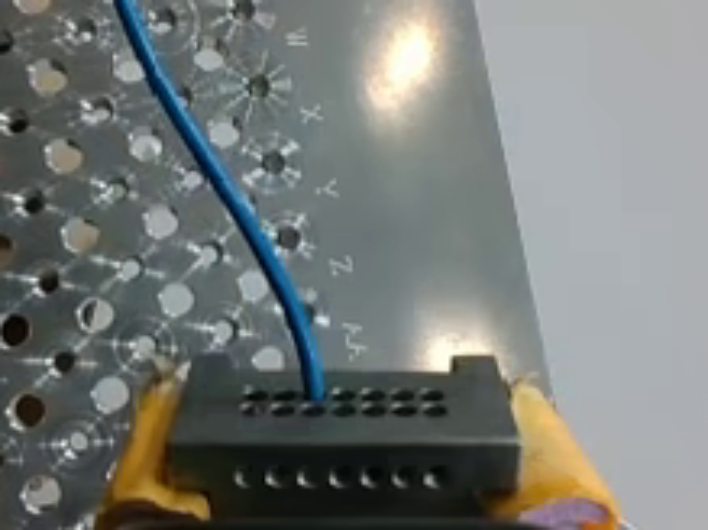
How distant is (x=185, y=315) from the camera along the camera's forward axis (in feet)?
0.790

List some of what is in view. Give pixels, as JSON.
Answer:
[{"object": "black connector", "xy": [344, 418]}, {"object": "blue cable", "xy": [195, 147]}]

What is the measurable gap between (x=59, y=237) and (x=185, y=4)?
0.067 metres

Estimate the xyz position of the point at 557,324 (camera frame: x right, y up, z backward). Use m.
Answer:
(0.056, -0.016, -0.268)

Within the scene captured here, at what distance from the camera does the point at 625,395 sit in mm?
272

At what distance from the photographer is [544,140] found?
0.271 meters

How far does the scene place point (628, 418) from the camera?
0.894 ft

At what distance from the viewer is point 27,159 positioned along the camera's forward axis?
0.236 meters

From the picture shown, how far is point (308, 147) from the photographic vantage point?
251 millimetres

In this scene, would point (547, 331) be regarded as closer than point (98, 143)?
No

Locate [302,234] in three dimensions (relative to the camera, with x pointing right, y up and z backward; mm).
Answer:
(-13, 8, -249)

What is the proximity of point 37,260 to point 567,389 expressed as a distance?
144 mm

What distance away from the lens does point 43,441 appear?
0.232 meters

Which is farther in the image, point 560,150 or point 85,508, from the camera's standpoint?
point 560,150

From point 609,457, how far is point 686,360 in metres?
0.035

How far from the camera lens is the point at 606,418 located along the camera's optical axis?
27.1 cm

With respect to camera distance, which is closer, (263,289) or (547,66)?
(263,289)

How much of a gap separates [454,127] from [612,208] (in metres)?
0.052
